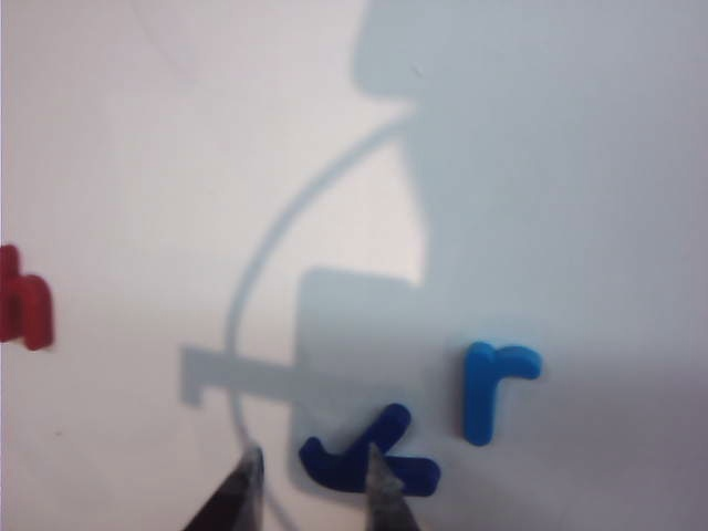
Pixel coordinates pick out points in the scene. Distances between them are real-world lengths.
Euclidean distance the spot at pixel 194,498 to the spot at pixel 527,474 ... 9.8 centimeters
the spot at pixel 29,301 depth from viewpoint ... 15.4 centimeters
the spot at pixel 29,301 to the spot at pixel 620,125 dist ... 16.6 centimeters
sensor-to-spot at pixel 220,166 distance ... 13.1 centimeters
point-to-point distance the spot at pixel 170,373–the spot at pixel 313,341 ... 4.8 centimeters
the spot at pixel 313,341 depth (from camera) ... 13.1 centimeters
the spot at pixel 170,373 distance from lens ... 14.7 centimeters
